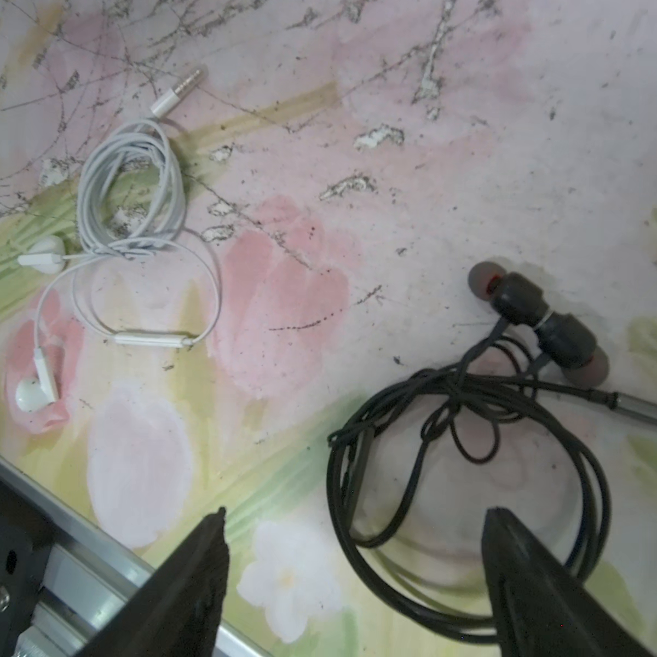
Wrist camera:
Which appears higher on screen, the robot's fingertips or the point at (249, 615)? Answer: The robot's fingertips
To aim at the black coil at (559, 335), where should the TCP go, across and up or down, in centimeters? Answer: Right by 5.7 centimeters, up by 3.8 centimeters
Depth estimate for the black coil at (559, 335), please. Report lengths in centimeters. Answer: 10.4 centimeters
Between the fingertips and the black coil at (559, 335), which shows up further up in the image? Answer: The black coil at (559, 335)
